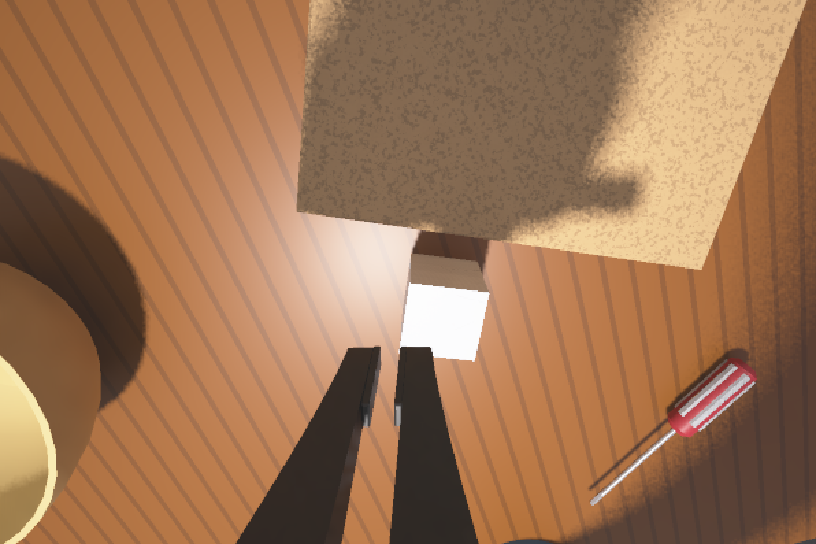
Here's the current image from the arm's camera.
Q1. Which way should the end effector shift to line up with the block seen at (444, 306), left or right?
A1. Right

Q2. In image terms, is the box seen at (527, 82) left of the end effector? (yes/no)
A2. No

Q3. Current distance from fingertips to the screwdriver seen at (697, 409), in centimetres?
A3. 21.8 cm

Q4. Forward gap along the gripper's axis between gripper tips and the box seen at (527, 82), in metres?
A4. 0.010 m

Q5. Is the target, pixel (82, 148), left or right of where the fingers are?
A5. Left

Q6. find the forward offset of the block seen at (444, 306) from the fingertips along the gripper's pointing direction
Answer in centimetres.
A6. 6.0 cm

